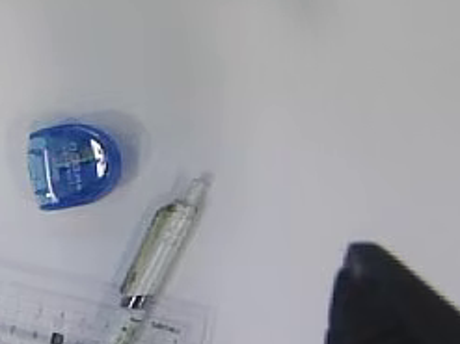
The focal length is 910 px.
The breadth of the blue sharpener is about 4 centimeters.
